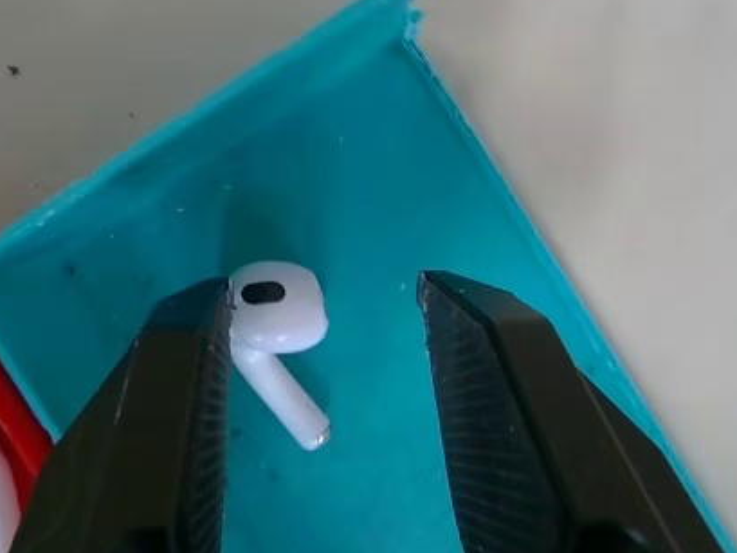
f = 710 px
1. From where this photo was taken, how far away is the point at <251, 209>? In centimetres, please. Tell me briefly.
From where the picture was taken, the point at <251, 209> is about 12.1 cm away.
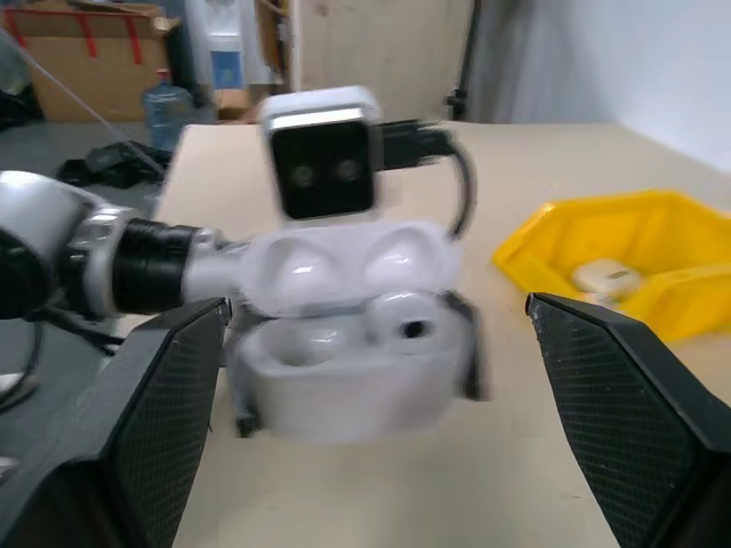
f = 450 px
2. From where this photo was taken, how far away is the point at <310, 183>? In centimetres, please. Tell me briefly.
From where the picture was taken, the point at <310, 183> is about 17.7 cm away.
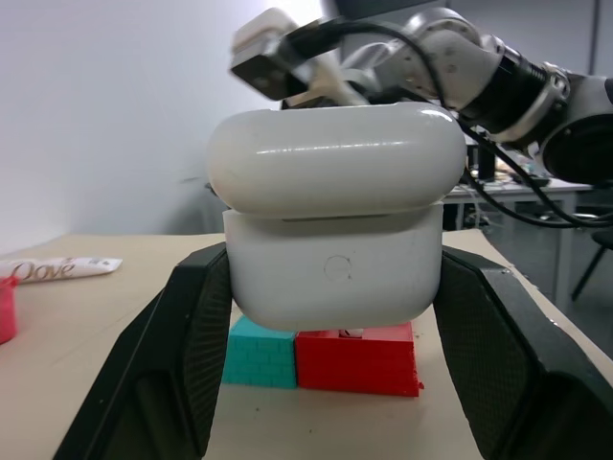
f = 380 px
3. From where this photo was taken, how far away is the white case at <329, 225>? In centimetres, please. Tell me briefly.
From where the picture was taken, the white case at <329, 225> is about 8.4 cm away.
